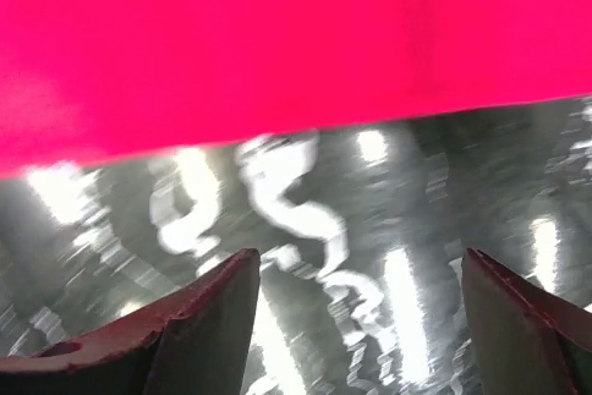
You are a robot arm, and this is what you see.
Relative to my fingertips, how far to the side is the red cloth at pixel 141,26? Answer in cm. Around 6.4 cm to the left.
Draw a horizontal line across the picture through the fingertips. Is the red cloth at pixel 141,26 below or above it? The red cloth at pixel 141,26 appears above the fingertips in the picture.
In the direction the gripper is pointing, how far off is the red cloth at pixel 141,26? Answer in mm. 48 mm along the approach axis.
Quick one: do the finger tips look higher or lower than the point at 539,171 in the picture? The finger tips are lower in the picture.
